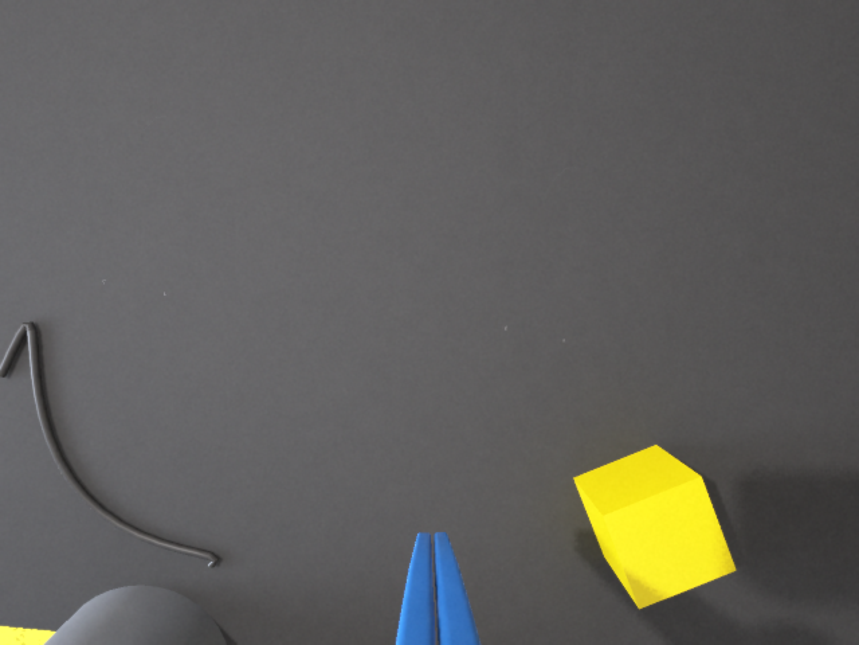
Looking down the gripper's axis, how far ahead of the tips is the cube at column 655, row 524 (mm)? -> Approx. 80mm
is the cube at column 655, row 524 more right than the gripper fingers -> Yes
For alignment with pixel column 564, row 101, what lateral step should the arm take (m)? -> 0.07m right
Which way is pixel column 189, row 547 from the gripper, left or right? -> Left
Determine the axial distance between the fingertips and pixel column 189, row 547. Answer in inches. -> Approx. 5in
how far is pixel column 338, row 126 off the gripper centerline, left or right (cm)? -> 4cm left
